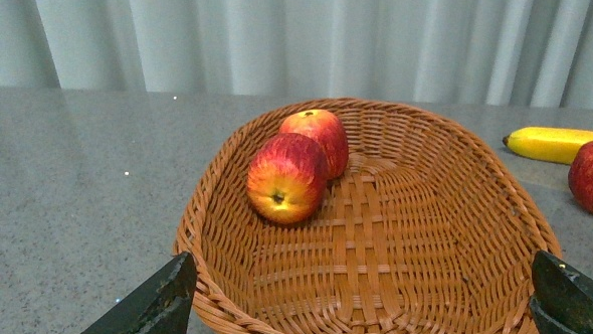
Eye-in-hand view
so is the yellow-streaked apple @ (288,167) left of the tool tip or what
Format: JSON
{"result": true}

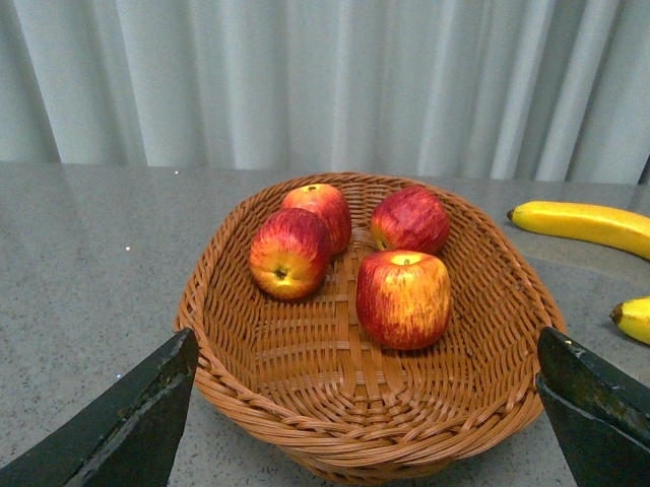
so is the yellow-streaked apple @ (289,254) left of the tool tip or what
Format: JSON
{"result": true}

